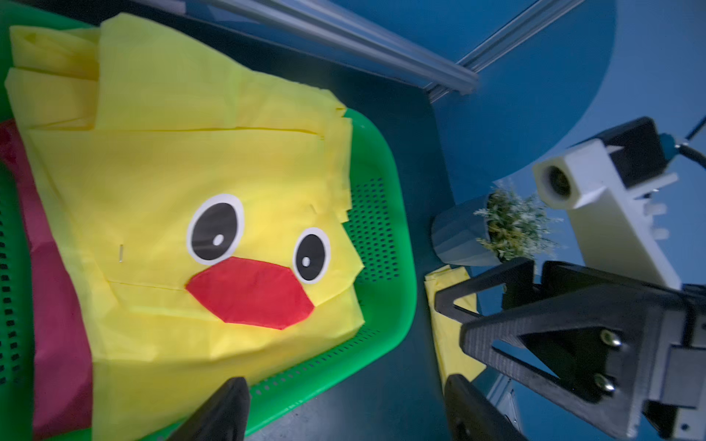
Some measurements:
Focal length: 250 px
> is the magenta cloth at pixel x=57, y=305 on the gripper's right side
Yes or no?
No.
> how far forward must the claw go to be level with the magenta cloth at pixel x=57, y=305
About 6.7 cm.
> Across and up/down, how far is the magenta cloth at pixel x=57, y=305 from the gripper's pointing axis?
20.1 cm left / 3.2 cm down.
